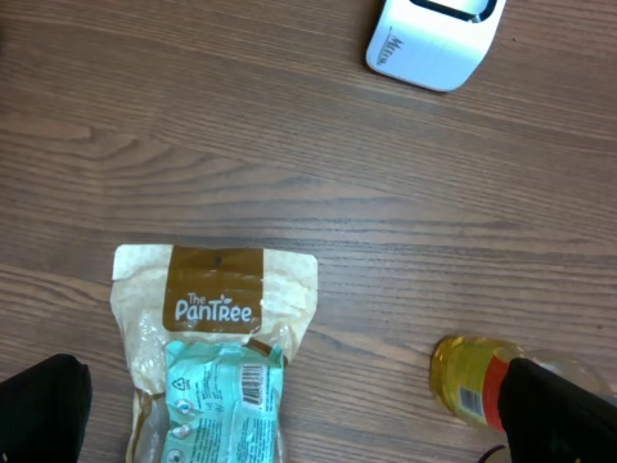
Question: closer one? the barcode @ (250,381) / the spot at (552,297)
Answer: barcode @ (250,381)

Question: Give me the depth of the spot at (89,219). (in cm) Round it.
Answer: 33

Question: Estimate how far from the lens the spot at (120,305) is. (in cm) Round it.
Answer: 30

